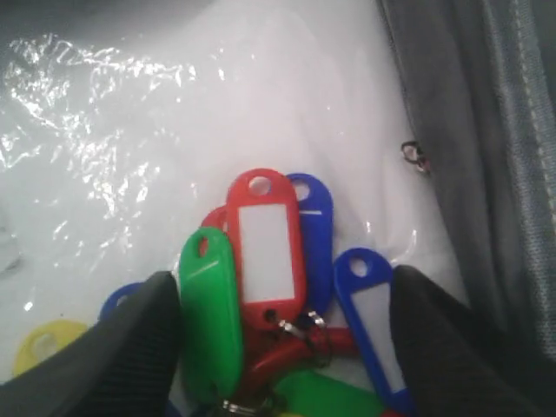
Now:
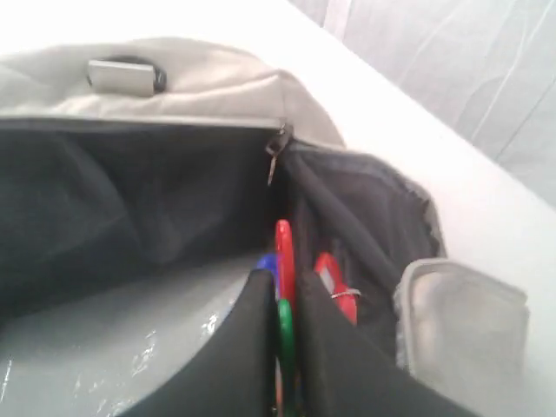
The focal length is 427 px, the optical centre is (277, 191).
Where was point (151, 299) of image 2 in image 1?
out of view
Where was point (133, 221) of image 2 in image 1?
out of view
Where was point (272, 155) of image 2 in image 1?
out of view
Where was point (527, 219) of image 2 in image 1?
out of view
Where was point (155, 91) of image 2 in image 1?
out of view
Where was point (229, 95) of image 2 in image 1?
out of view
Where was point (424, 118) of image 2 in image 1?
out of view
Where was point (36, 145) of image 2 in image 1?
out of view
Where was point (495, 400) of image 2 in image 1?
out of view
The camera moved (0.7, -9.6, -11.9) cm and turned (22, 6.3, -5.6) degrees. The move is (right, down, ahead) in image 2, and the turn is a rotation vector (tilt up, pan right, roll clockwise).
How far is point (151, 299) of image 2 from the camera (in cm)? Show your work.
Match in image 1: out of view, so can't triangulate
Depth ≈ 29.7 cm
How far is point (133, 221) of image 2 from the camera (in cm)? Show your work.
Match in image 1: out of view, so can't triangulate
Depth ≈ 26.4 cm
